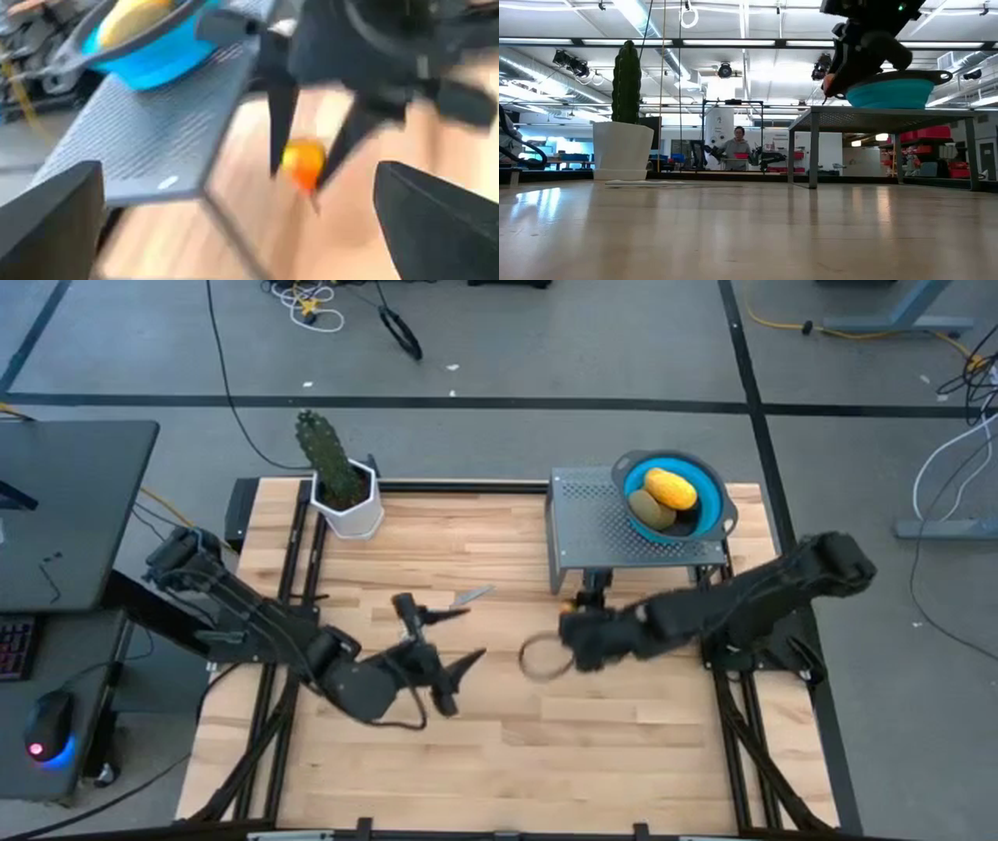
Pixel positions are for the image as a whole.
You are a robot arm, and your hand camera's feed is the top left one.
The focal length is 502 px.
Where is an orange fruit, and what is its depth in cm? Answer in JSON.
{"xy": [301, 160], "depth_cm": 33.1}
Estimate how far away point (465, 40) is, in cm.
56.8
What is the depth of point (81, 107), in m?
3.191
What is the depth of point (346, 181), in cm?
52.5
